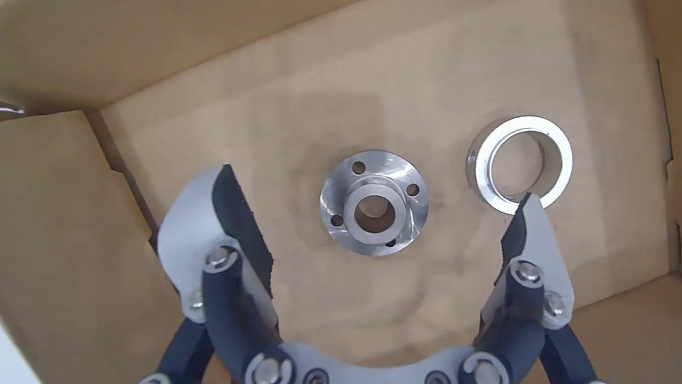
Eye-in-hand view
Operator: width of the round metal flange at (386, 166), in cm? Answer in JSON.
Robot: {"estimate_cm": 5.5}
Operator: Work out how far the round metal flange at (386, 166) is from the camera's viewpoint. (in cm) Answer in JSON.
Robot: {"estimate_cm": 14.5}
